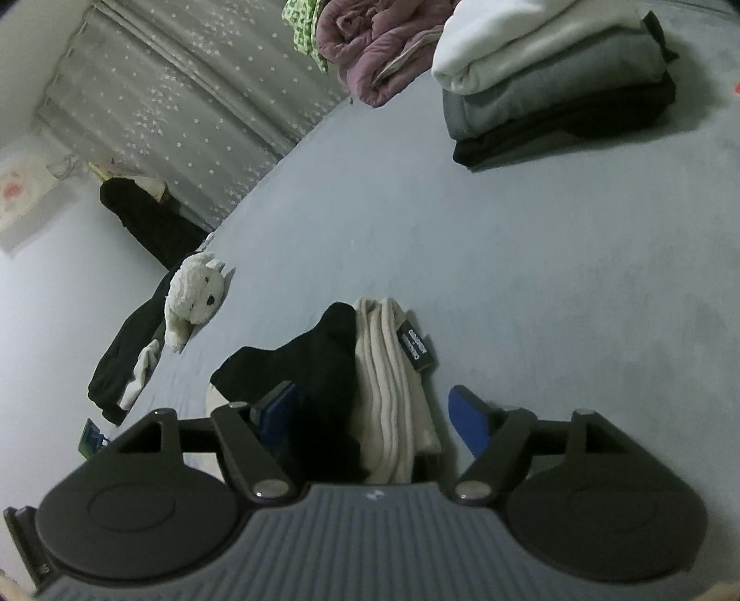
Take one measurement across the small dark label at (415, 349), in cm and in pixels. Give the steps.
Real span ≈ 2.8 cm
Endpoints: (401, 325), (426, 368)
Apparent span = √((426 − 401)² + (368 − 325)²) = 50 px
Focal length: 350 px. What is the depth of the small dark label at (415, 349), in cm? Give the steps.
Depth = focal length × real span ÷ apparent span = 350 × 2.8 ÷ 50 = 19.6 cm
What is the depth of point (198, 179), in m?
2.24
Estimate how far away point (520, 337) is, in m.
0.17
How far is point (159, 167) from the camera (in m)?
2.12
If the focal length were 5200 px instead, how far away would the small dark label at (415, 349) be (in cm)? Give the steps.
Depth = focal length × real span ÷ apparent span = 5200 × 2.8 ÷ 50 = 291.2 cm
